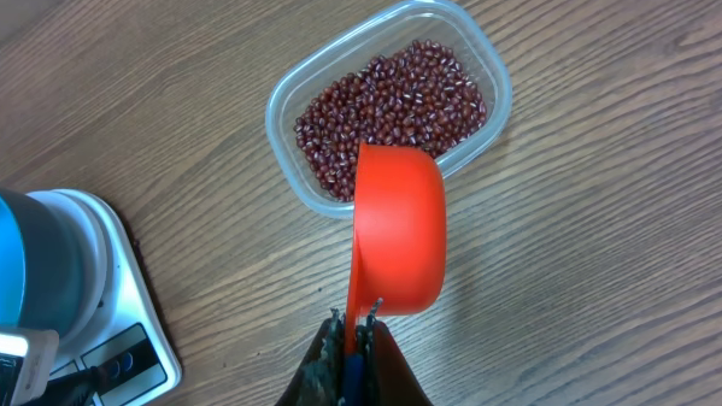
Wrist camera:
What's the 3D distance the spot at (706, 163) to the spot at (163, 395) in mm? Answer: 471 millimeters
Tell me if the spot at (113, 9) is beyond 200 millimeters from the camera. Answer: yes
Estimate how far from the lens the spot at (706, 163) is. (in mm) Answer: 276 millimeters
Depth of the spot at (347, 47) from the viewer in mm? Answer: 275 millimeters
How much distance separates the camera from the spot at (428, 43) in mm? Answer: 290 millimeters
How distant is the spot at (252, 196) from the spot at (113, 9) in mm? Answer: 272 millimeters
I'd like the distance from the camera to the spot at (163, 395). (in mm) Answer: 344 millimeters
In three-dimensional space, how far apart are the spot at (347, 47) and the spot at (305, 75) in mm? Answer: 36 millimeters
